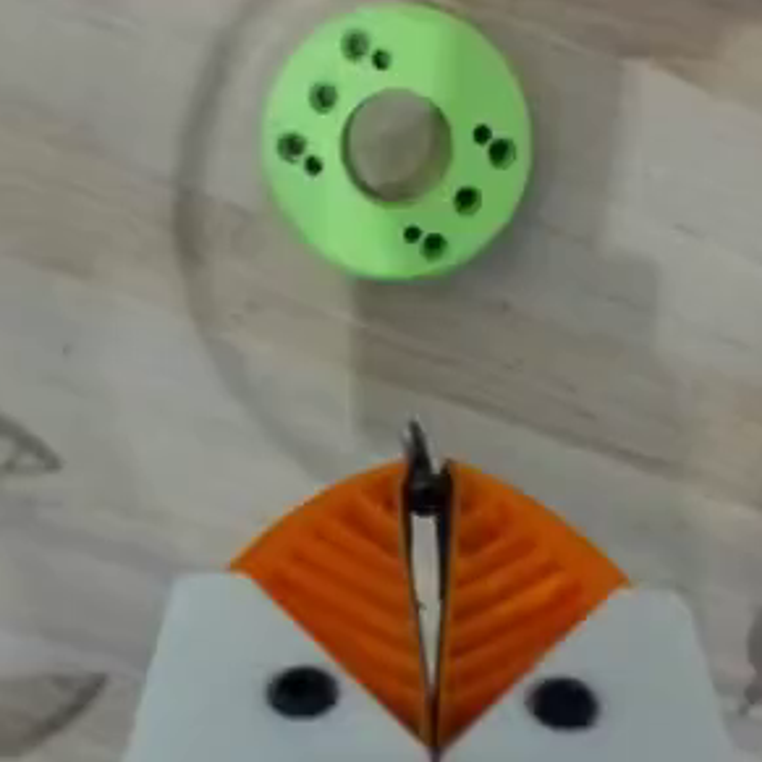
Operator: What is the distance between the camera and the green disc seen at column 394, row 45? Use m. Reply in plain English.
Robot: From the lens, the green disc seen at column 394, row 45 is about 0.303 m away.
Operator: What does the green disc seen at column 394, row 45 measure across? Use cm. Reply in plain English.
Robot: The estimated width of the green disc seen at column 394, row 45 is 8.7 cm.
